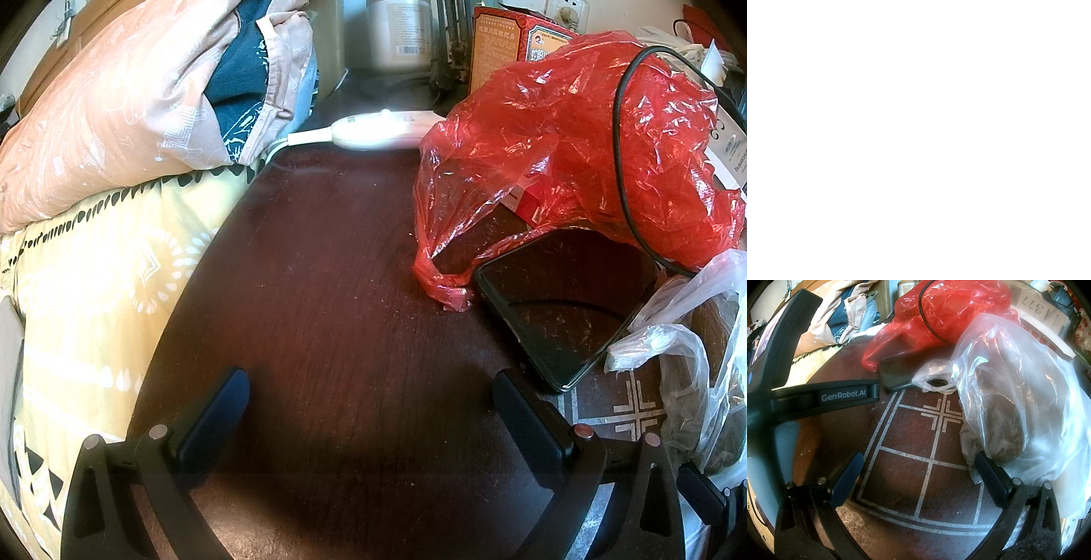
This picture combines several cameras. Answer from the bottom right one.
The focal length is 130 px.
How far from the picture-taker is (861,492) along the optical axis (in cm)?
7.6

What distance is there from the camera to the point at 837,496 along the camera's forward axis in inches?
2.16

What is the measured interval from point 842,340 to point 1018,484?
13.2cm

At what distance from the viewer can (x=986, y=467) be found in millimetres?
82

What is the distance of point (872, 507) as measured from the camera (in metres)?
0.07

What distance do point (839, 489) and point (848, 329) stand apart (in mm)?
93

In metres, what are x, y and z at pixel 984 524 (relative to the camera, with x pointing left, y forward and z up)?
(-0.050, 0.072, -0.077)

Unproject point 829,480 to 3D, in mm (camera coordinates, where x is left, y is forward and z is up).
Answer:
(52, 59, -33)

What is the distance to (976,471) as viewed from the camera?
0.09 meters

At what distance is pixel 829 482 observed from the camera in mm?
57

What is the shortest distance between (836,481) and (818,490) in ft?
0.04

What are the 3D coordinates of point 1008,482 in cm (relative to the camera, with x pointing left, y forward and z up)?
(-5.3, 6.2, -3.5)

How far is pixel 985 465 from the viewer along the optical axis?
0.272 ft

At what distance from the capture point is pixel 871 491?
78 millimetres

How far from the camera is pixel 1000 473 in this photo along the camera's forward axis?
7.0 centimetres
